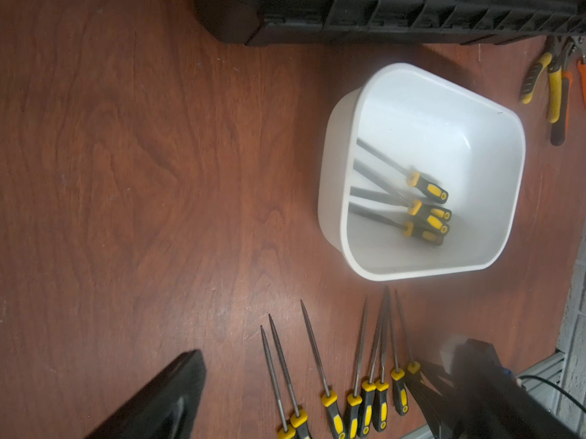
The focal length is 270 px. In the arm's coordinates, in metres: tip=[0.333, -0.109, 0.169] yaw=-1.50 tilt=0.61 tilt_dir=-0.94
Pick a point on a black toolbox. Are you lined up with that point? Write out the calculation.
Black toolbox: at (284, 1)
Where the gripper would land if lowered vertically: (236, 242)
Gap right in the picture ≈ 0.005 m
Gap up in the picture ≈ 0.128 m
Picture right, in the arm's axes = (cos(yaw), sin(yaw)) = (cos(-1.50), sin(-1.50)) = (0.071, -0.997)
Picture up, in the arm's axes = (-sin(yaw), cos(yaw)) = (0.997, 0.071)
Move = gap right × picture right + gap up × picture up = 0.005 × (0.071, -0.997) + 0.128 × (0.997, 0.071) = (0.128, 0.004) m
Goal = tip + move = (0.333, -0.109) + (0.128, 0.004) = (0.461, -0.105) m
Distance to move = √(0.128² + 0.004²) = 0.128 m
Lined up (within 0.02 m)? 0.128 ≥ 0.02, so no
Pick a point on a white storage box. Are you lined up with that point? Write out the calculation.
White storage box: at (439, 129)
Where the gripper would land if lowered vertically: (236, 242)
Gap right in the picture ≈ 0.239 m
Gap up in the picture ≈ 0.096 m
Picture right, in the arm's axes = (cos(yaw), sin(yaw)) = (cos(-1.50), sin(-1.50)) = (0.071, -0.997)
Picture up, in the arm's axes = (-sin(yaw), cos(yaw)) = (0.997, 0.071)
Move = gap right × picture right + gap up × picture up = 0.239 × (0.071, -0.997) + 0.096 × (0.997, 0.071) = (0.113, -0.231) m
Goal = tip + move = (0.333, -0.109) + (0.113, -0.231) = (0.446, -0.340) m
Distance to move = √(0.113² + (-0.231)²) = 0.257 m
Lined up (within 0.02 m)? 0.257 ≥ 0.02, so no
